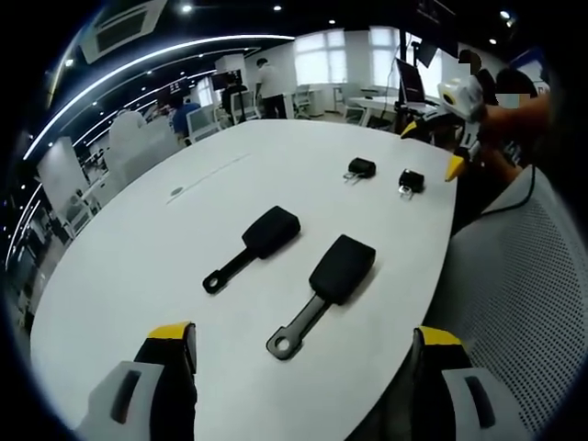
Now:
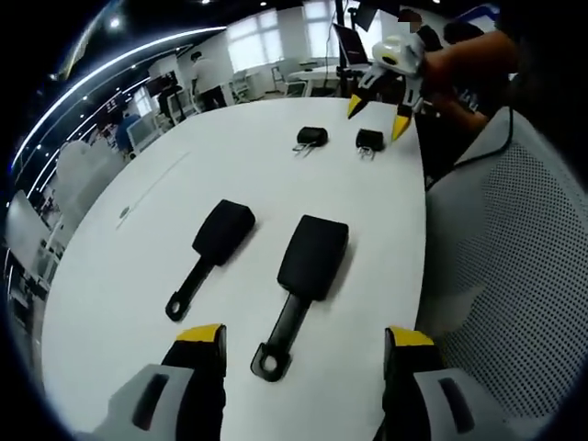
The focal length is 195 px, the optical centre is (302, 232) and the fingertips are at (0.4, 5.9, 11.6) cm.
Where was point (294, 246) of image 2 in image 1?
[328, 257]
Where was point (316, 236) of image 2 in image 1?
[348, 253]
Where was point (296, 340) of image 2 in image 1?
[311, 330]
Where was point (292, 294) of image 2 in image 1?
[317, 295]
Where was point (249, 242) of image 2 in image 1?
[292, 245]
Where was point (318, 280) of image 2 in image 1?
[341, 288]
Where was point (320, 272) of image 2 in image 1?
[345, 282]
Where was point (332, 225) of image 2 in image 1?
[363, 247]
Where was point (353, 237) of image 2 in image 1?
[378, 261]
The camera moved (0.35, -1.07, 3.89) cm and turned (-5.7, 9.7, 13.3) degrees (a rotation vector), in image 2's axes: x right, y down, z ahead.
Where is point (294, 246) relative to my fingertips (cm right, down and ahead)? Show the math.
In image 1: (328, 257)
Lens distortion: too large to triangulate
Depth by eye ≈ 16.7 cm
Right of the camera = (x - centre x) * depth / focal length = (294 - 302) * 16.7 / 195 = -0.7 cm
Down from the camera = (y - centre y) * depth / focal length = (246 - 232) * 16.7 / 195 = 1.2 cm
Offset = (right, down, depth) - fingertips = (-0.7, 1.2, 16.7) - (0.4, 5.9, 11.6) = (-1.1, -4.7, 5.1) cm
If I closed now, would that point be between the fingertips? no
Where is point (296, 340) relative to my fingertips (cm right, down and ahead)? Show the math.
In image 1: (311, 330)
Lens distortion: large, but it mostly cancels out here
Corrected for the turn = (311, 330) rotated by (5.7, -9.7, -13.3) degrees = (298, 306)
Disparity in y = 306 - 340 = -34 px
Pixels from centre = 306 - 232 = 74 px
Depth = (focal length * move down - pixels from centre * move ahead) / disparity = (195 * (-1.07) - 74 * 3.89) / (-34) = (-208.65 - 287.86) / (-34) = -496.51 / (-34) = 14.6 cm
Right of the camera ≈ -0.5 cm
Down from the camera ≈ 9.0 cm
Offset = (right, down, depth) - fingertips = (-0.5, 9.0, 14.6) - (0.4, 5.9, 11.6) = (-0.9, 3.1, 3.0) cm
If I closed now, would that point be between the fingertips? no
